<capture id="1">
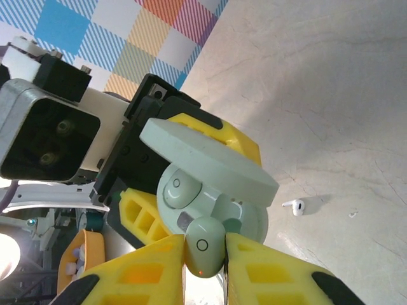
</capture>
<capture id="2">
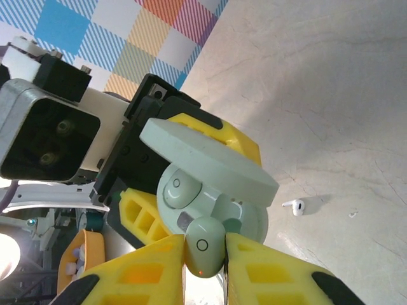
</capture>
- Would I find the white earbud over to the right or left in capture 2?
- Right
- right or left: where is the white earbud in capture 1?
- Right
